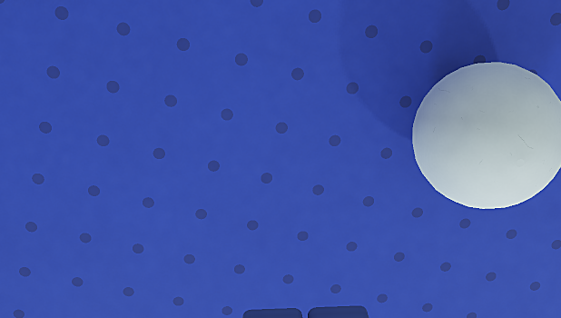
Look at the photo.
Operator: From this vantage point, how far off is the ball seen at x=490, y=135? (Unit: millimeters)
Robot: About 149 millimeters
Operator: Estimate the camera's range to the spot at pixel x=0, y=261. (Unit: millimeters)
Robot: About 191 millimeters
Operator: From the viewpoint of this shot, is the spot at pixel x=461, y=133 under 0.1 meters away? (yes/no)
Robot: No
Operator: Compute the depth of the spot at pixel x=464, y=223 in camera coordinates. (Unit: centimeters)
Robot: About 20.1 centimeters
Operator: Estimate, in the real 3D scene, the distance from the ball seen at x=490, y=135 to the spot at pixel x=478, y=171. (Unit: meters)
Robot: About 0.009 meters
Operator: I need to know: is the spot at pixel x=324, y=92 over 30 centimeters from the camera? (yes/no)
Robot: No
